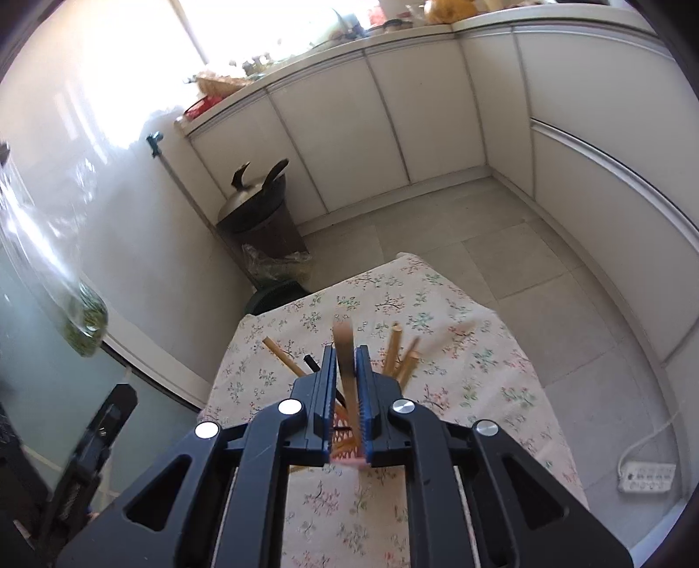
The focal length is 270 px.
1. Work out which of the spot at [427, 152] and the spot at [448, 335] is closer to the camera.
The spot at [448, 335]
2. Find the distance between the spot at [469, 385] and the camera.
Approximately 34.5 cm
3. What's the z-distance of the spot at [231, 273] from the camera?
Approximately 102.1 cm
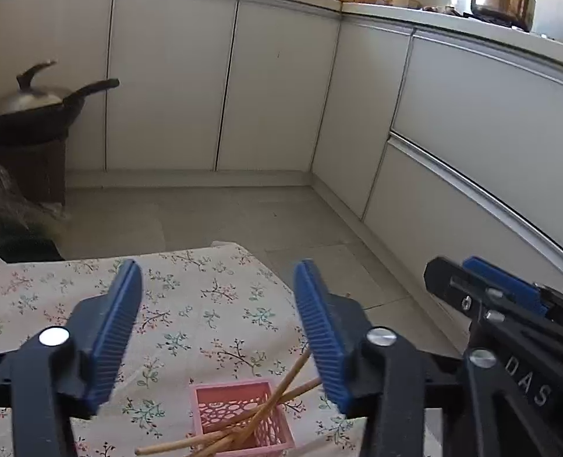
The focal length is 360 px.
4. Work out which of the spot at [49, 94] and the spot at [123, 188] is closer to the camera.
The spot at [49, 94]
5. Find the distance between the spot at [252, 70] and the camera.
Approximately 114.9 cm
6. What's the z-distance of the spot at [64, 55] from the camera?
Approximately 86.0 cm
